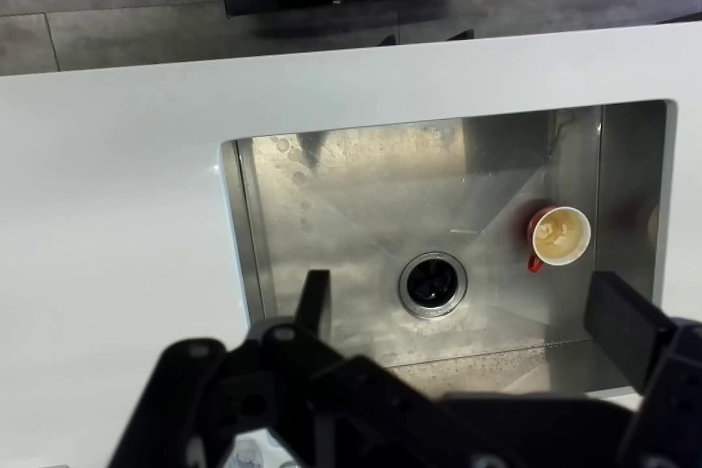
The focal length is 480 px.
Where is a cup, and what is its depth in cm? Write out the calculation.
Position in the image: (559, 236)
Edges: (558, 206), (560, 265)
Size in pixels = sqrt((560 - 558)**2 + (265 - 206)**2) = 59 px
Real size ~ 8.7 cm
Depth = focal length * real size / size in pixels = 480 * 8.7 / 59 = 70.8 cm
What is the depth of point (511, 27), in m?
1.58
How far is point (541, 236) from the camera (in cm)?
71.8
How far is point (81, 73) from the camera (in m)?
0.51
